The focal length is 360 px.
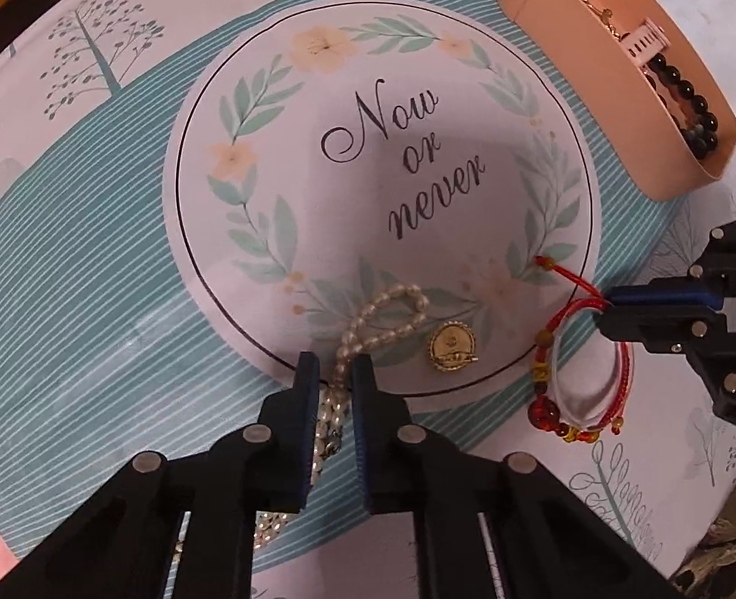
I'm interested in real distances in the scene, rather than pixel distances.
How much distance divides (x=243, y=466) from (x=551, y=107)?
0.203m

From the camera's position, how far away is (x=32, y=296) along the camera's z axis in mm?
117

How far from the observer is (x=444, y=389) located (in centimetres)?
13.8

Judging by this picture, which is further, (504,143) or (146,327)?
(504,143)

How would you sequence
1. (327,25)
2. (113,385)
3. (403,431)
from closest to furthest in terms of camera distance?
(403,431) < (113,385) < (327,25)

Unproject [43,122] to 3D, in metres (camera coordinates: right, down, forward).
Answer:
(-0.180, -0.095, 0.121)

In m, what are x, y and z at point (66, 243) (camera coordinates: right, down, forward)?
(-0.138, -0.023, 0.122)

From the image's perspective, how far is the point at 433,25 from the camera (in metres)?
0.150

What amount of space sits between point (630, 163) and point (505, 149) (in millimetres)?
86

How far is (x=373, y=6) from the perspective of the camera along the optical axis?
147mm

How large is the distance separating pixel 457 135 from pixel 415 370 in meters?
0.102

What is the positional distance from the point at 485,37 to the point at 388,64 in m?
0.066

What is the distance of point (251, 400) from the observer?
0.424 ft

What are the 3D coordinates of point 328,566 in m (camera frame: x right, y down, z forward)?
(-0.014, 0.119, 0.127)

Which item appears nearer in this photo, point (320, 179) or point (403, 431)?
point (403, 431)

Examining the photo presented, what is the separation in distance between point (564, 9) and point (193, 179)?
8.12 inches

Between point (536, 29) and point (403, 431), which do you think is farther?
point (536, 29)

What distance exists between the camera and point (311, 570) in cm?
12.6

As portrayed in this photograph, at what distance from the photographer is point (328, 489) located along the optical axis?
0.427 feet

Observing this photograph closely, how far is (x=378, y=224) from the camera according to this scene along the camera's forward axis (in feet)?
0.455

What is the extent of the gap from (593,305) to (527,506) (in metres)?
0.115

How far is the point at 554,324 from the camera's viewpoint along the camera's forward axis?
0.141 m

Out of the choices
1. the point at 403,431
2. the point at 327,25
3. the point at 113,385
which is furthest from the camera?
the point at 327,25
